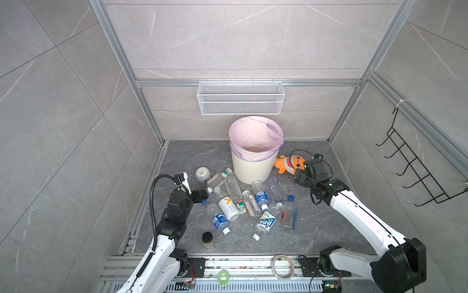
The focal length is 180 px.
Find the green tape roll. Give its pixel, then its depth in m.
(223, 276), 0.738 m
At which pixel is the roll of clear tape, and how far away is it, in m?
(280, 279), 0.720 m
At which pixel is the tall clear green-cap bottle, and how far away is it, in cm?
(231, 182), 101.4 cm
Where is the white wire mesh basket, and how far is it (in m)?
(211, 100), 0.952 m
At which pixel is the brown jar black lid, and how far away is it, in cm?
(207, 237), 73.8 cm
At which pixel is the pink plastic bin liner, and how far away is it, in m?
(253, 139), 1.029 m
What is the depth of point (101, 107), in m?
0.72
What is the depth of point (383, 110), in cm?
84.3
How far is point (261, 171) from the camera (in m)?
0.90
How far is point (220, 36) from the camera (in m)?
0.78
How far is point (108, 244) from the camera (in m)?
0.78
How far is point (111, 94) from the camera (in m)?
0.79
